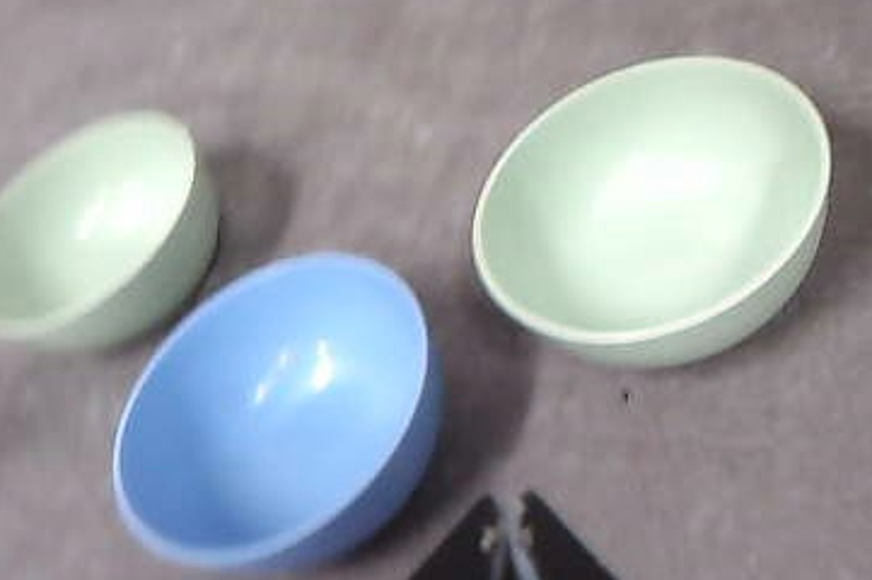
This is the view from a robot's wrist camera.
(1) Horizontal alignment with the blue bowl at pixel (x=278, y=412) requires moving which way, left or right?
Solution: left
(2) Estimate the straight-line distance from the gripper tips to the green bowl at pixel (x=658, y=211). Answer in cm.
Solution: 33.6 cm
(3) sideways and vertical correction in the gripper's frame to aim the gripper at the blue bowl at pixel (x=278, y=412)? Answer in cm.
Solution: 9.9 cm to the left, 13.9 cm down
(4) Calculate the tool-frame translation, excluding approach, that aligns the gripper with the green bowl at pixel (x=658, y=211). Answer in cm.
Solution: 6.3 cm to the right, 5.3 cm down
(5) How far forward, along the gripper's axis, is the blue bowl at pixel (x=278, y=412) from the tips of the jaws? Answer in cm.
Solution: 31.0 cm
